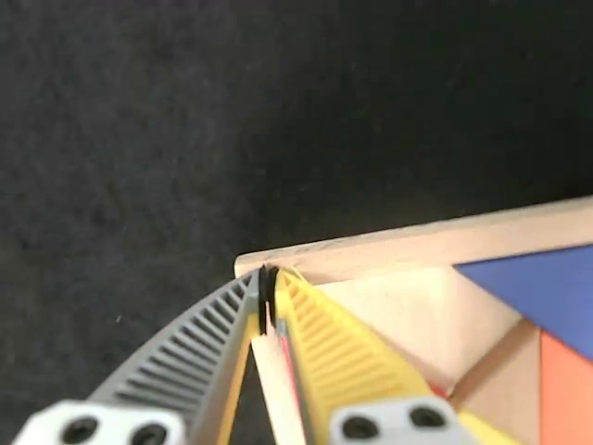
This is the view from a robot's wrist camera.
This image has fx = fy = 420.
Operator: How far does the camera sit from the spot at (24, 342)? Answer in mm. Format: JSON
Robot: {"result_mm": 151}
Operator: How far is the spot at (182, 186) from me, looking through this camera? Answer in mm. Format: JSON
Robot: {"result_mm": 135}
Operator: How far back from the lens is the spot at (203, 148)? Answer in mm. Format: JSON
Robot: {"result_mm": 132}
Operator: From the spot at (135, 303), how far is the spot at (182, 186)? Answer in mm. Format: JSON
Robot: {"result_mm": 45}
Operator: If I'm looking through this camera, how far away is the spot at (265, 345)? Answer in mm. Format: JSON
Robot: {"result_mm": 125}
